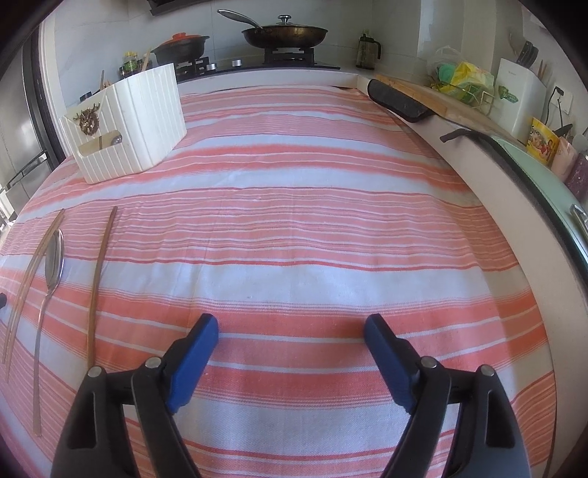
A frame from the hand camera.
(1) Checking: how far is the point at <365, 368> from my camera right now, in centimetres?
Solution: 9.9
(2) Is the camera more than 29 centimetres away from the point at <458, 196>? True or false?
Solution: False.
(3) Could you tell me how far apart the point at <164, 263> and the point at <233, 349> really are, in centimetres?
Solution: 8.0
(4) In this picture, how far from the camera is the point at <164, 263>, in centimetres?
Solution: 14.0
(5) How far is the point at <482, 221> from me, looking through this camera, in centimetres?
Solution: 16.5
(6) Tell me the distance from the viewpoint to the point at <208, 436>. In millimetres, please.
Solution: 77
